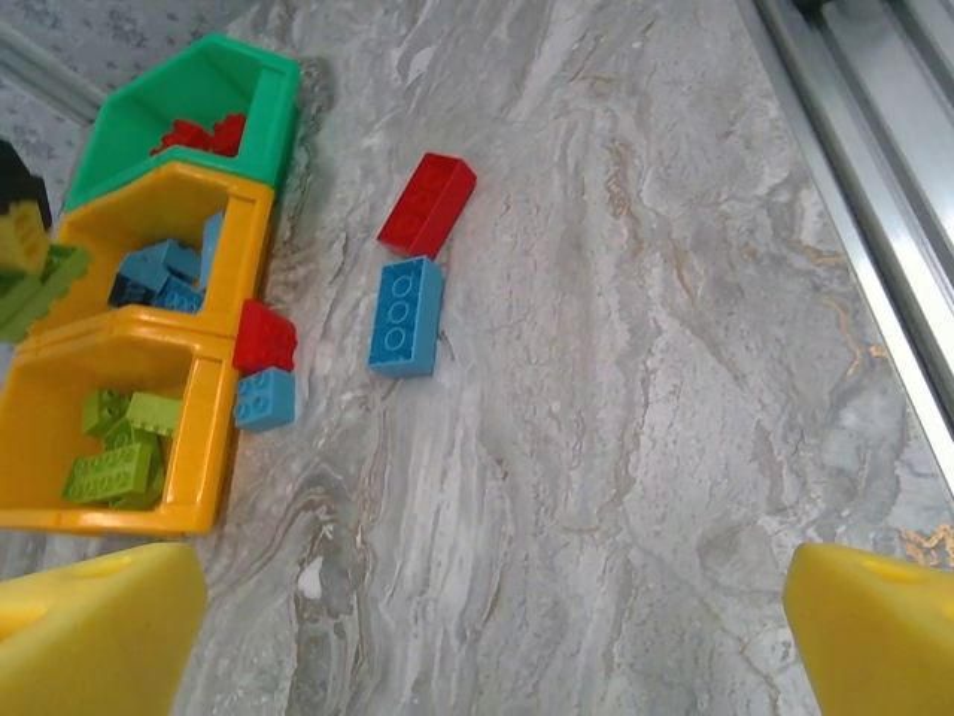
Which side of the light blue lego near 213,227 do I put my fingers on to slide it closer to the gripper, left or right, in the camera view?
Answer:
Left.
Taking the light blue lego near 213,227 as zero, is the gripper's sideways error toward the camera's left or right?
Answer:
Right.
